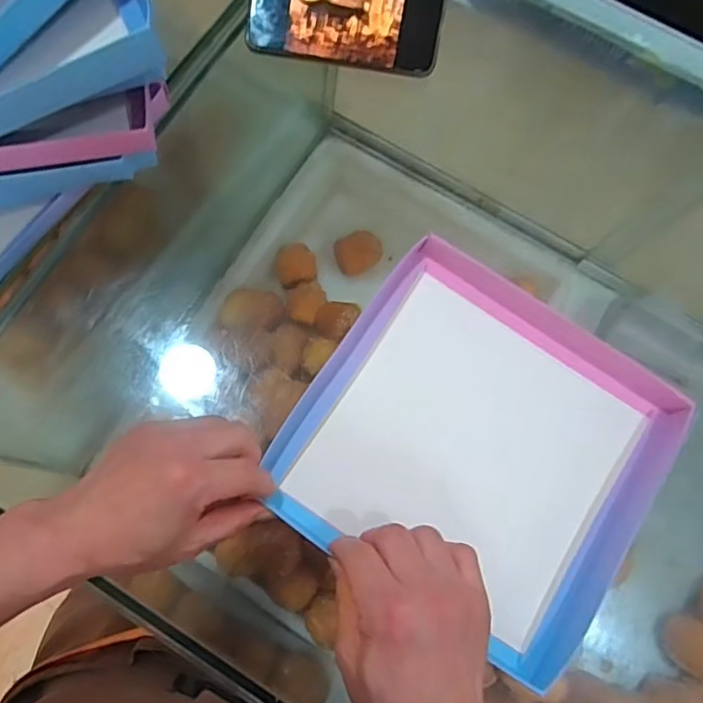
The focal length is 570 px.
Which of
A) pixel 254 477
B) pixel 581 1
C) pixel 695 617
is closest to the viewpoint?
pixel 254 477

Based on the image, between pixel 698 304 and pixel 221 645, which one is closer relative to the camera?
pixel 221 645

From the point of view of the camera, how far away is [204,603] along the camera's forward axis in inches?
23.54

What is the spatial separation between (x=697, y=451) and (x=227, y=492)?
723 millimetres

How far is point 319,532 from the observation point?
38.2 cm

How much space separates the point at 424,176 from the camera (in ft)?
2.92

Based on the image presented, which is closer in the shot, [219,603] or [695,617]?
[219,603]

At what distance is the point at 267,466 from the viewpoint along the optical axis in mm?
397

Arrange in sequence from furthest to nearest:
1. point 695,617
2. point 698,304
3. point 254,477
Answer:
point 698,304
point 695,617
point 254,477

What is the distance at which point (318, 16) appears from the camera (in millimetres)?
491

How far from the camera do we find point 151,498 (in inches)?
12.05

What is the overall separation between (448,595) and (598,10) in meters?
0.53

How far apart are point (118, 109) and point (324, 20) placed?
21.0 cm

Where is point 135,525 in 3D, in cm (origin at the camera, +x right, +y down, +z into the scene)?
(-12.3, 9.9, 30.8)

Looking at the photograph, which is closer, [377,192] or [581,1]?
[581,1]

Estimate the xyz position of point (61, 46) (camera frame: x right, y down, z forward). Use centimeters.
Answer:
(-17.9, -18.7, 34.1)

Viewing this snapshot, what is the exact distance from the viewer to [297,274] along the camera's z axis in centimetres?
77.5

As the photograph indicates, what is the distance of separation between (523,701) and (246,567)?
13.56 inches

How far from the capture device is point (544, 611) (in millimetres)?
394

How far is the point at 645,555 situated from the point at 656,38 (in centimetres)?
58.9

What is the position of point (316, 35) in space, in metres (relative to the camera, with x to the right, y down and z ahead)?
(-0.032, -0.265, 0.492)

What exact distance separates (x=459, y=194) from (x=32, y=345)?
0.63m

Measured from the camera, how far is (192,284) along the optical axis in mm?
773
